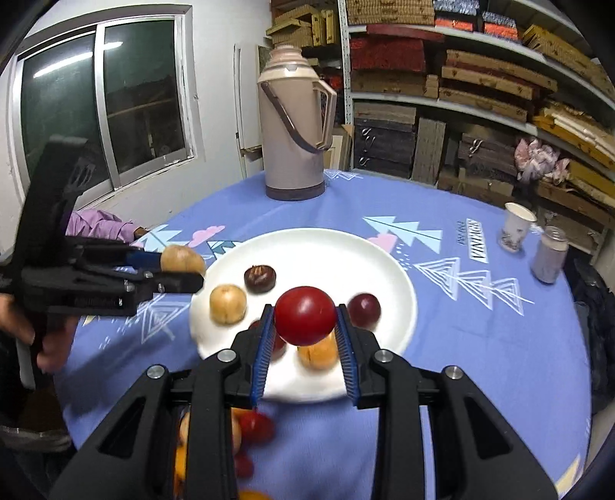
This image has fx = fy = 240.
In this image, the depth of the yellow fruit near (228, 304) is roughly 0.24 m.
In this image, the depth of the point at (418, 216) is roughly 0.47 m.
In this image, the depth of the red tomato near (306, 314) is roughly 0.10 m.
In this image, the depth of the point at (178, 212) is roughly 1.31 m.
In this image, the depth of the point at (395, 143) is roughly 1.23 m.
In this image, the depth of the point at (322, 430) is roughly 0.16 m.
